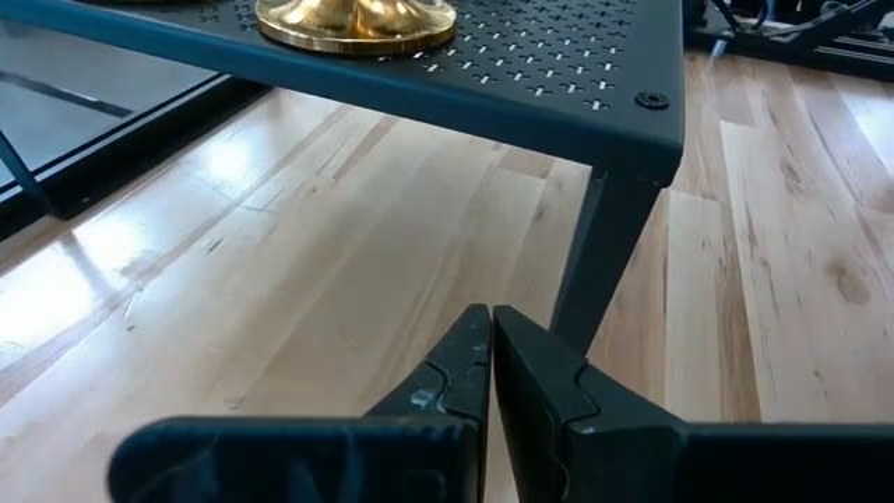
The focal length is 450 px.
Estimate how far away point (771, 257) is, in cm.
28.5
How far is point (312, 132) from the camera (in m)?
0.35
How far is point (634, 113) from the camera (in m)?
0.12
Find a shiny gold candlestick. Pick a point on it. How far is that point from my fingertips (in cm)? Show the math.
Where the fingertips would meet: pixel (491, 336), depth ~ 11.0 cm
Shiny gold candlestick: pixel (345, 27), depth ~ 13.0 cm
Forward = object depth - fingertip depth = 13.0 - 11.0 = 2.0 cm
Right of the fingertips ~ -4.0 cm
Down from the fingertips ~ -8.6 cm
Straight-line distance = sqrt(forward**2 + right**2 + down**2) = sqrt(2.0**2 + (-4.0)**2 + (-8.6)**2) = 9.7 cm
